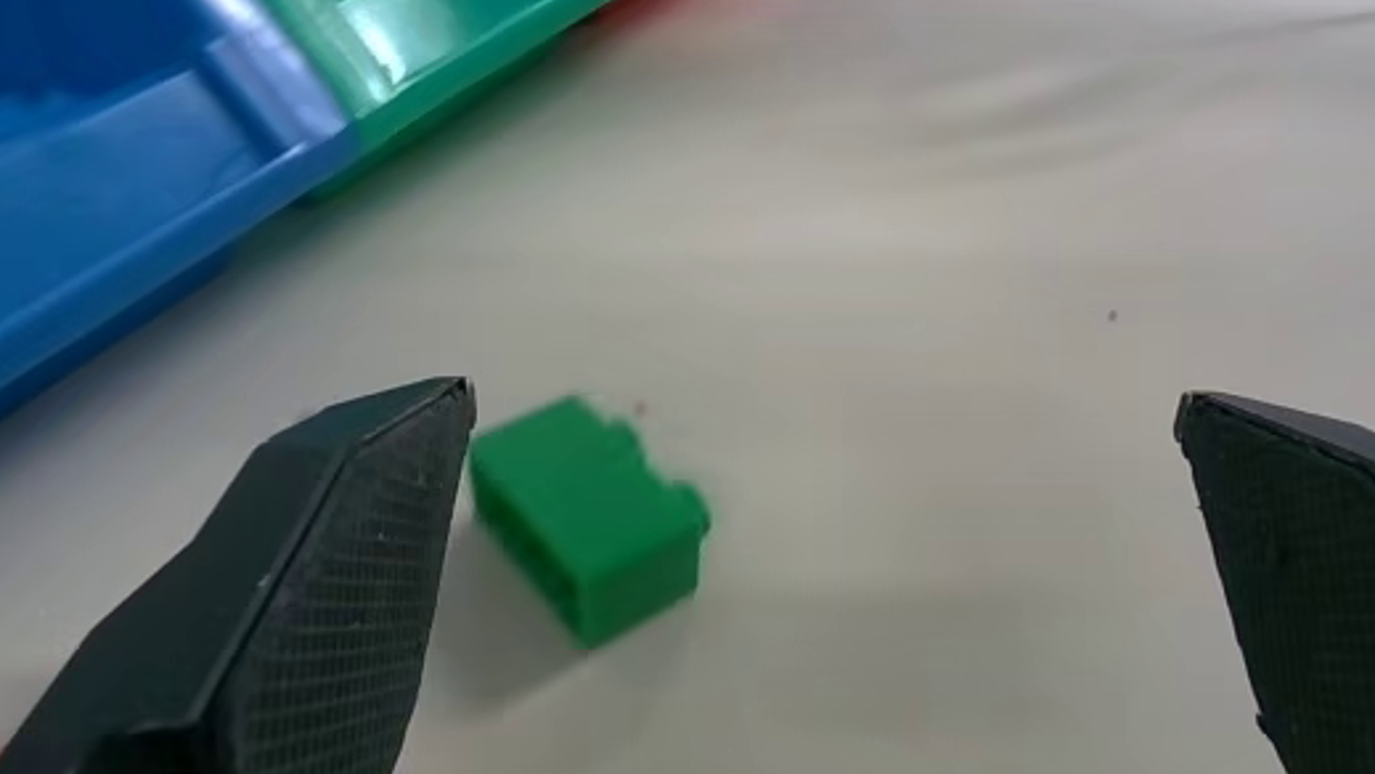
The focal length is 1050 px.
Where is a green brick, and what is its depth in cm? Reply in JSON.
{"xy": [608, 536], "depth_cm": 13.5}
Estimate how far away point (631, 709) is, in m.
0.131
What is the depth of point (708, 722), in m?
0.130
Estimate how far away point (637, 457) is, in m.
0.146
